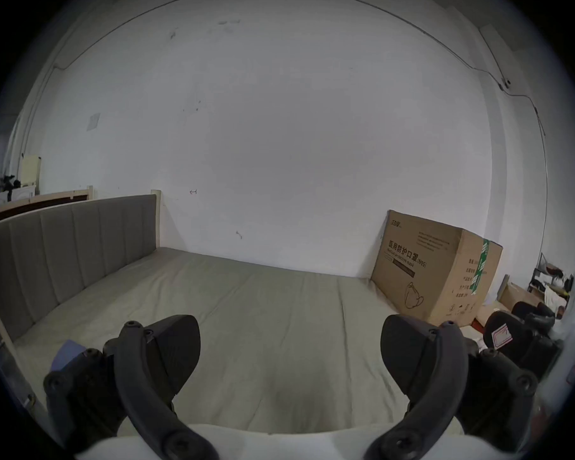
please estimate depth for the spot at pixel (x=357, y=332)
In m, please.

About 0.588 m.

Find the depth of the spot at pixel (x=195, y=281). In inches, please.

About 29.6 in.

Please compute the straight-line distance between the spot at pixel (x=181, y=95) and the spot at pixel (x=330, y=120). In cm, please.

About 101.4 cm.

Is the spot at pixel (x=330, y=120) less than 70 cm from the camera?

No.

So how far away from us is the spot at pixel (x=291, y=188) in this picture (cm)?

About 103.5 cm.

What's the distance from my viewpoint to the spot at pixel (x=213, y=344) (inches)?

About 17.1 in.

